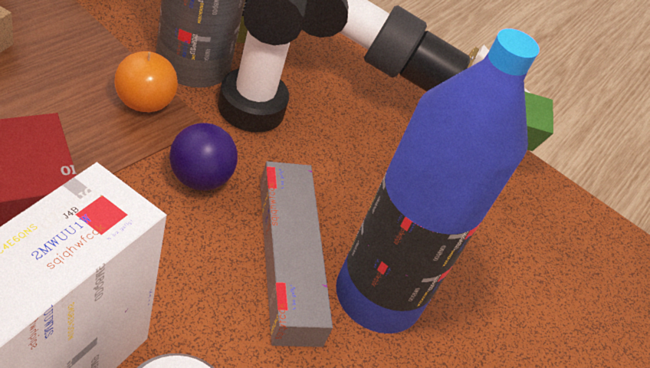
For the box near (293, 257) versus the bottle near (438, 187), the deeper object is the box.
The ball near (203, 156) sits 71.2cm from the camera.
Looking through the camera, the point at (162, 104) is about 78.7cm away.
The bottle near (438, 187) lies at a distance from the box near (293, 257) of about 18.6cm.
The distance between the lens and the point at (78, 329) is 50.3cm.
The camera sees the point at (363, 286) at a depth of 66.9cm.
